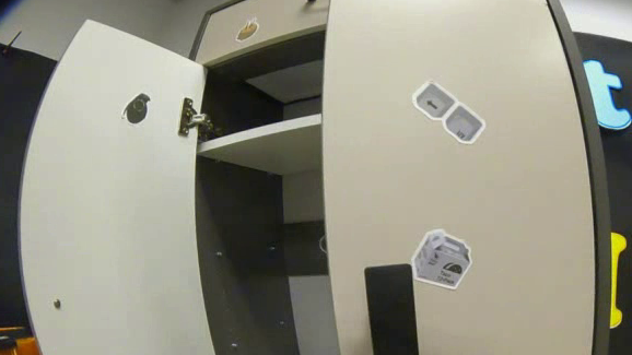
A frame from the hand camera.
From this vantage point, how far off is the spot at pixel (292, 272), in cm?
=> 71.2 centimetres
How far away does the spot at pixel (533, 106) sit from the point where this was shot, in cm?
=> 30.0 centimetres
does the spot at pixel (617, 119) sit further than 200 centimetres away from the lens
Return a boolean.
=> false
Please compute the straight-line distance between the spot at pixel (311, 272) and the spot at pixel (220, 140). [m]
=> 0.364 metres
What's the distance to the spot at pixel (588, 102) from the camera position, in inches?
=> 11.4 inches
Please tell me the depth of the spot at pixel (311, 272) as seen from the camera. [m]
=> 0.696 metres
